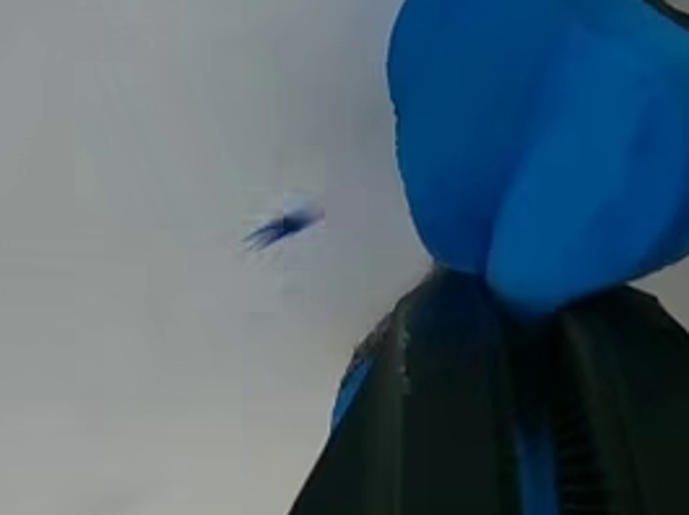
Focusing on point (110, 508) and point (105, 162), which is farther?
point (110, 508)

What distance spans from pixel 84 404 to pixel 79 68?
0.046 m

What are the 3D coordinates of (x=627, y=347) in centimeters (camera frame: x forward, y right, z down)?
(7.5, 2.1, 0.7)

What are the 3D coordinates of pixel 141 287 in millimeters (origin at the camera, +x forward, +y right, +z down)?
(109, -21, 3)

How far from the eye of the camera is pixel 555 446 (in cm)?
8.5

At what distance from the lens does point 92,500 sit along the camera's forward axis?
0.449ft

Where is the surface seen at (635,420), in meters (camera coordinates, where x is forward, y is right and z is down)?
(0.071, 0.020, 0.011)

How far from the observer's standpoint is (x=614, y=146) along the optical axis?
0.246ft

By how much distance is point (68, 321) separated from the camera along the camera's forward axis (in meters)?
0.111

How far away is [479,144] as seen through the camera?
0.083 meters

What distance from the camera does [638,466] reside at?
0.069m

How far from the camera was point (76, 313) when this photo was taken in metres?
0.110

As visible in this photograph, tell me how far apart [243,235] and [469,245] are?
0.096ft

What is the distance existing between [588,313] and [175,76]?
1.64 inches

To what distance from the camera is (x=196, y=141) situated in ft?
0.319

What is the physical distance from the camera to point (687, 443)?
70 mm

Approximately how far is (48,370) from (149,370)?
0.011 meters

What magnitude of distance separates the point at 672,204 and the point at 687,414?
16mm
